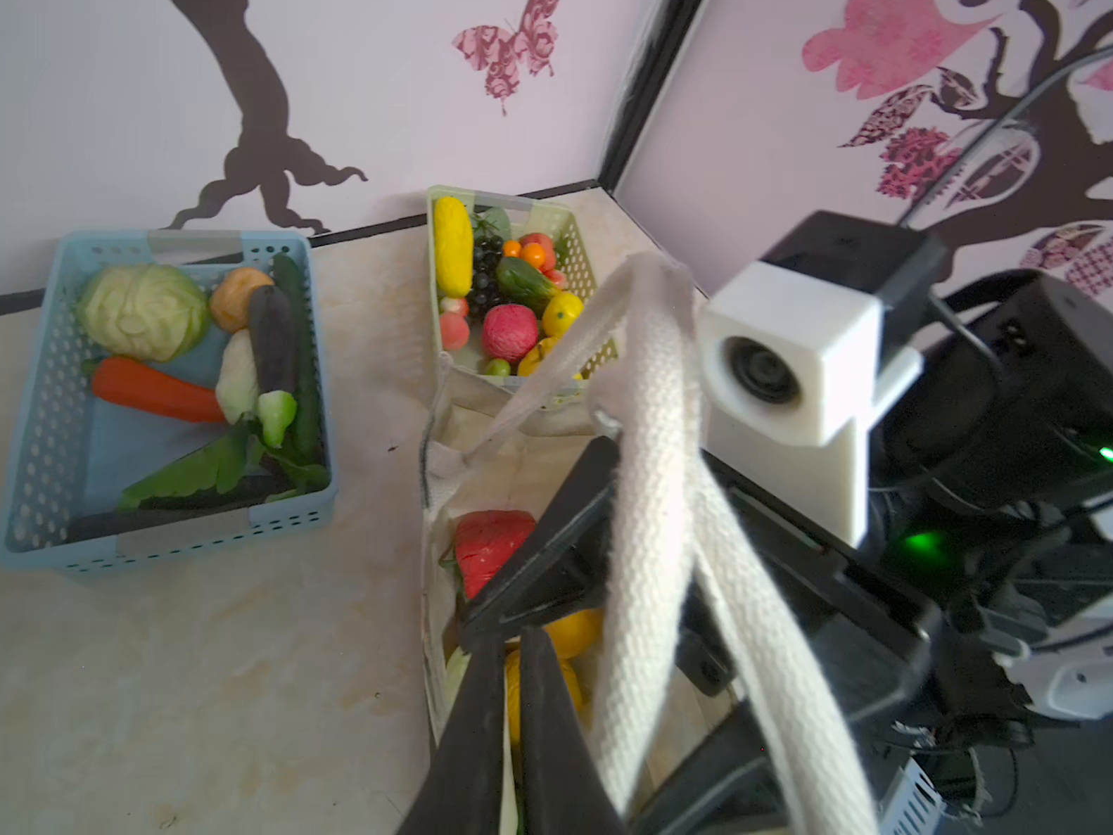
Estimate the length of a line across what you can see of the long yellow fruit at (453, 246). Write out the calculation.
Real size ≈ 11.8 cm
Edges: (451, 197), (456, 298)
Apparent size = √((456 − 451)² + (298 − 197)²) = 101 px
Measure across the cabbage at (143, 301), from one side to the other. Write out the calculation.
Real size ≈ 7.9 cm
Edges: (139, 358), (146, 265)
Apparent size = √((146 − 139)² + (358 − 265)²) = 93 px
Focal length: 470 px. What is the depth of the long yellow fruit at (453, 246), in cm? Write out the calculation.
Distance from the camera = focal length × real size / apparent size = 470 × 11.8 / 101 = 54.9 cm
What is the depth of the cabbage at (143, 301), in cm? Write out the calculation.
Distance from the camera = focal length × real size / apparent size = 470 × 7.9 / 93 = 39.9 cm
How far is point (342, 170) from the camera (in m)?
0.62
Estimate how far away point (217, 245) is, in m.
0.48
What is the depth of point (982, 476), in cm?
16.0
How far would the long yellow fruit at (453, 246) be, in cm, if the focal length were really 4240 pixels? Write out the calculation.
Distance from the camera = focal length × real size / apparent size = 4240 × 11.8 / 101 = 495.4 cm
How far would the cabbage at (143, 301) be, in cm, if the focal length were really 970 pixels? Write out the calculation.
Distance from the camera = focal length × real size / apparent size = 970 × 7.9 / 93 = 82.4 cm
